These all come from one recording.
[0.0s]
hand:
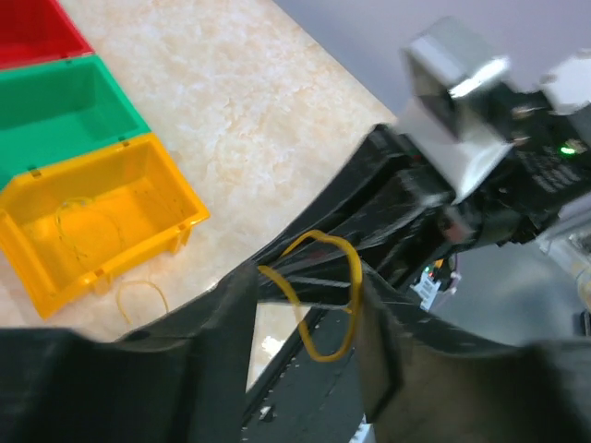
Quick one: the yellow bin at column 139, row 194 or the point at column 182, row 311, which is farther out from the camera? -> the yellow bin at column 139, row 194
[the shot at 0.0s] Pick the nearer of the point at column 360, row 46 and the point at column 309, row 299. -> the point at column 309, row 299
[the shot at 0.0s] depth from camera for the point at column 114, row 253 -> about 0.409 meters
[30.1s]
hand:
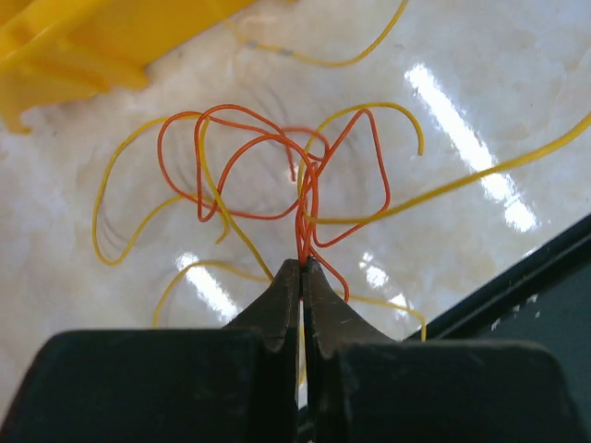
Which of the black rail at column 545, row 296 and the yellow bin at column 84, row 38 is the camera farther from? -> the black rail
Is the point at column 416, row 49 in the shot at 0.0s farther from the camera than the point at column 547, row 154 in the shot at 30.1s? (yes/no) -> no
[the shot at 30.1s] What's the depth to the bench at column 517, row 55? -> about 0.173 meters
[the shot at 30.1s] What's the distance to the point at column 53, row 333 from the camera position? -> about 0.218 meters
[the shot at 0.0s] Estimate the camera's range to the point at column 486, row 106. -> about 0.153 meters
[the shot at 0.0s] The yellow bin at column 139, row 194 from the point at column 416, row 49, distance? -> about 0.390 meters
